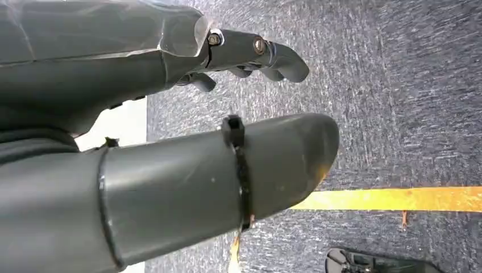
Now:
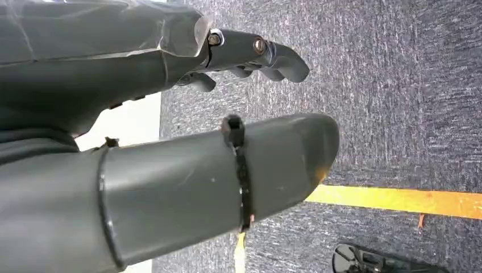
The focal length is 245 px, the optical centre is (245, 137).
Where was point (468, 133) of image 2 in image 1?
[436, 131]
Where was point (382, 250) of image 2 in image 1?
[372, 250]
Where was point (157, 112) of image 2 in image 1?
[143, 132]
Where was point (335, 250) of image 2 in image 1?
[327, 255]
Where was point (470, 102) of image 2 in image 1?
[435, 103]
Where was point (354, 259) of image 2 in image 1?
[346, 262]
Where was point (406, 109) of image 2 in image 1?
[380, 113]
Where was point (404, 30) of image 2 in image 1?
[371, 41]
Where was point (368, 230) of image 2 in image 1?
[357, 231]
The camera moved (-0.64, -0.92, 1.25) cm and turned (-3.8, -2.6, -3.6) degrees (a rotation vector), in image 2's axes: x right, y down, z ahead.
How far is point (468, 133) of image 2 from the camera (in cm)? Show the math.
Match in image 1: (436, 131)
Lens distortion: small
Without the rotation = (436, 131) rotated by (3.8, 2.6, 3.6) degrees = (456, 127)
Parallax in x = 456 − 468 = -12 px
Pixels from centre = 456 − 245 = 211 px
Depth = (focal length × move right − pixels from centre × move ahead) ÷ parallax = (245 × (-0.64) − 211 × 1.25) ÷ (-12) = (-156.8 − 263.75) ÷ (-12) = -420.55 ÷ (-12) = 35.0 cm
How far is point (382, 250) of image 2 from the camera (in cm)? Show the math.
Match in image 1: (372, 250)
Lens distortion: small
Without the rotation = (372, 250) rotated by (3.8, 2.6, 3.6) degrees = (376, 241)
Parallax in y = 241 − 250 = -9 px, too small to triangulate
Depth by eye ≈ 42.0 cm
